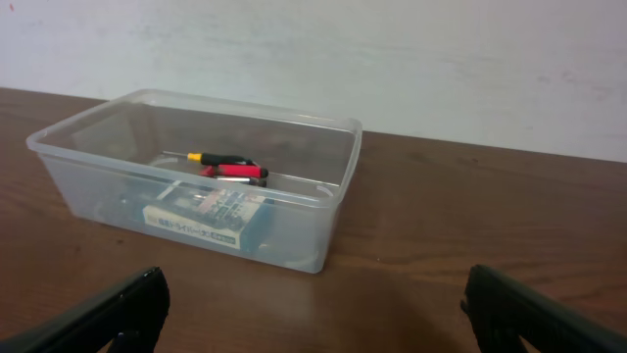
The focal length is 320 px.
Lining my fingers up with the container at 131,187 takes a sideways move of 172 millimeters left.
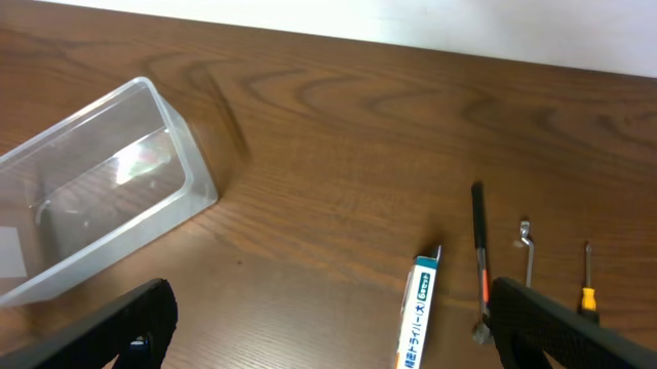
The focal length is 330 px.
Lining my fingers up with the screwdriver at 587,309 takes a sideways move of 286 millimeters right.
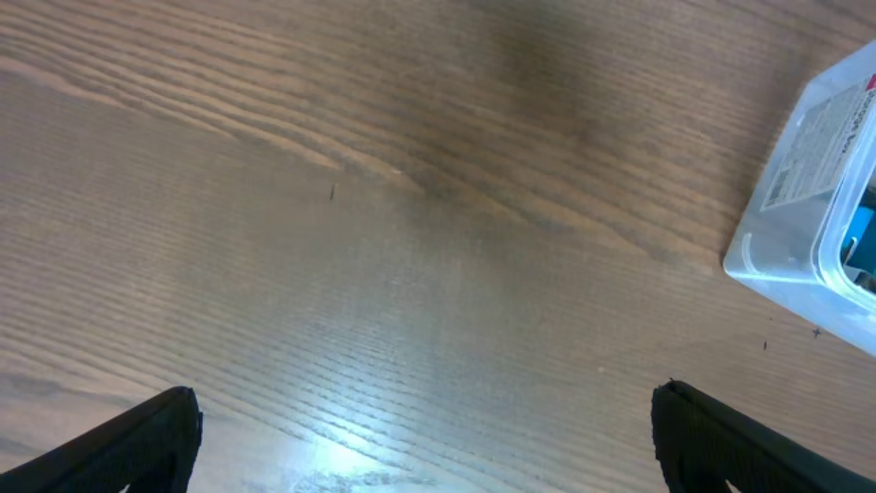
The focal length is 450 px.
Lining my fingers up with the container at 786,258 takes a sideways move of 194 millimeters right.
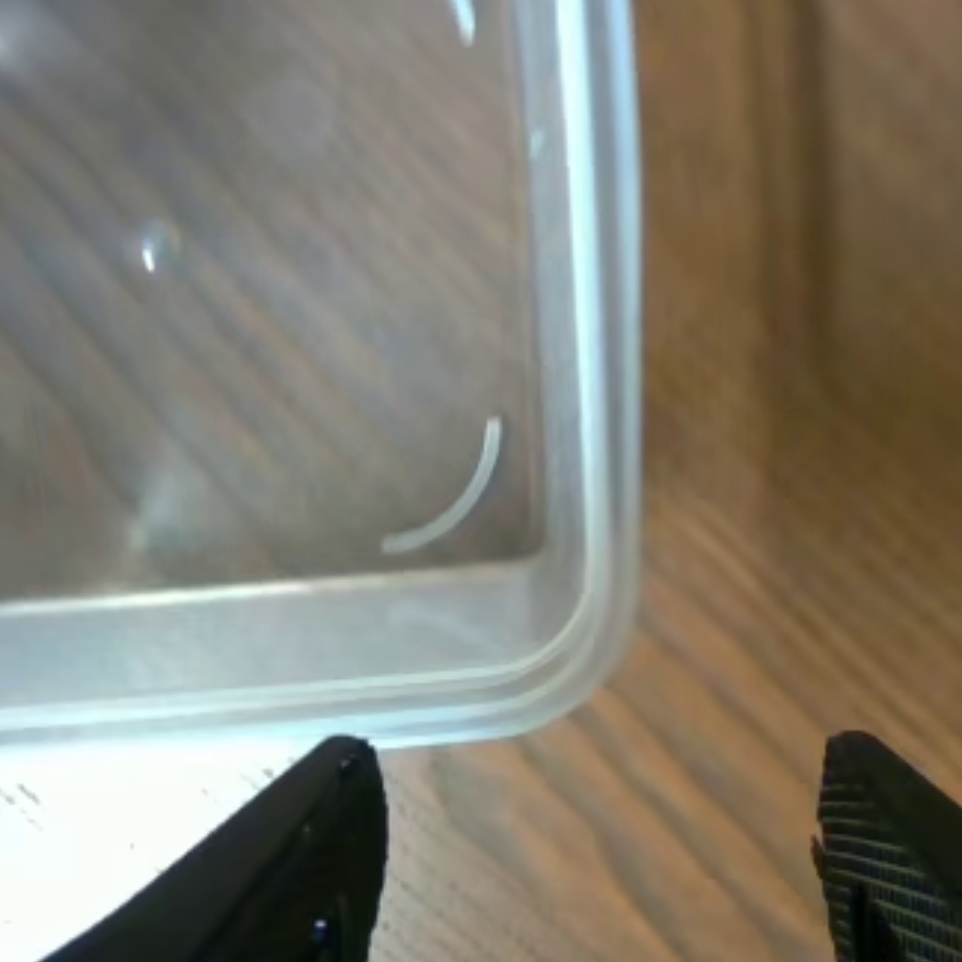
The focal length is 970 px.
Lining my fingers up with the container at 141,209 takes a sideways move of 103 millimeters left.
